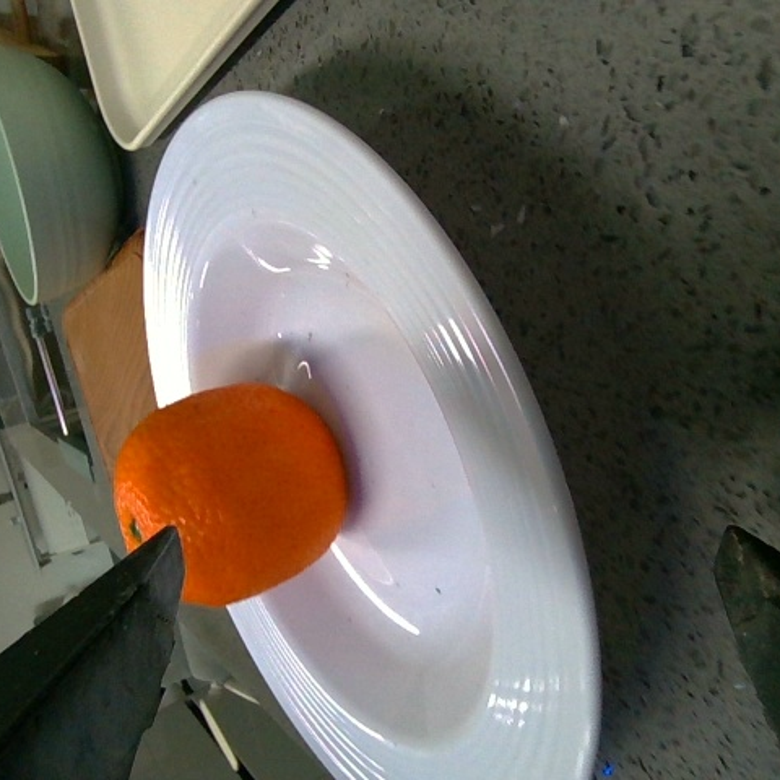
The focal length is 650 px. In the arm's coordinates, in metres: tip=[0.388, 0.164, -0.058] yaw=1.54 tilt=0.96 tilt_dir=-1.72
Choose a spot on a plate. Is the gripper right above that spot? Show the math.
Plate: pixel (431, 650)
Where the gripper would land: (520, 505)
Error right in the picture ≈ -0.045 m
Error up in the picture ≈ -0.085 m
Picture right, in the arm's axes = (cos(yaw), sin(yaw)) = (cos(1.54), sin(1.54)) = (0.031, 1.000)
Picture up, in the arm's axes = (-sin(yaw), cos(yaw)) = (-1.000, 0.031)
Move = error right · picture right + error up · picture up = -0.045 · (0.031, 1.000) + (-0.085) · (-1.000, 0.031) = (0.084, -0.048) m
Goal = tip + move = (0.388, 0.164) + (0.084, -0.048) = (0.472, 0.116) m
Distance to move = √(0.084² + (-0.048)²) = 0.097 m
Lined up (within 0.02 m)? 0.097 ≥ 0.02, so no
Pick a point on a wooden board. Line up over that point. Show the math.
Wooden board: pixel (106, 333)
Where the gripper would land: (520, 505)
Error right in the picture ≈ -0.362 m
Error up in the picture ≈ -0.076 m, after correcting for the viewing angle (in raw pixels, the point is above the landing spot)
Picture right, in the arm's axes = (cos(yaw), sin(yaw)) = (cos(1.54), sin(1.54)) = (0.031, 1.000)
Picture up, in the arm's axes = (-sin(yaw), cos(yaw)) = (-1.000, 0.031)
Move = error right · picture right + error up · picture up = -0.362 · (0.031, 1.000) + (-0.076) · (-1.000, 0.031) = (0.065, -0.364) m
Goal = tip + move = (0.388, 0.164) + (0.065, -0.364) = (0.453, -0.200) m
Distance to move = √(0.065² + (-0.364)²) = 0.370 m
Lined up before the move (within 0.02 m)? 0.370 ≥ 0.02, so no
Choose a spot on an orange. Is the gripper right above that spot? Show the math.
Orange: pixel (236, 463)
Where the gripper would land: (520, 505)
Error right in the picture ≈ -0.095 m
Error up in the picture ≈ -0.035 m, after correcting for the viewing angle (in raw pixels, the point is above the landing spot)
Picture right, in the arm's axes = (cos(yaw), sin(yaw)) = (cos(1.54), sin(1.54)) = (0.031, 1.000)
Picture up, in the arm's axes = (-sin(yaw), cos(yaw)) = (-1.000, 0.031)
Move = error right · picture right + error up · picture up = -0.095 · (0.031, 1.000) + (-0.035) · (-1.000, 0.031) = (0.032, -0.096) m
Goal = tip + move = (0.388, 0.164) + (0.032, -0.096) = (0.420, 0.068) m
Distance to move = √(0.032² + (-0.096)²) = 0.101 m
Lined up (within 0.02 m)? 0.101 ≥ 0.02, so no
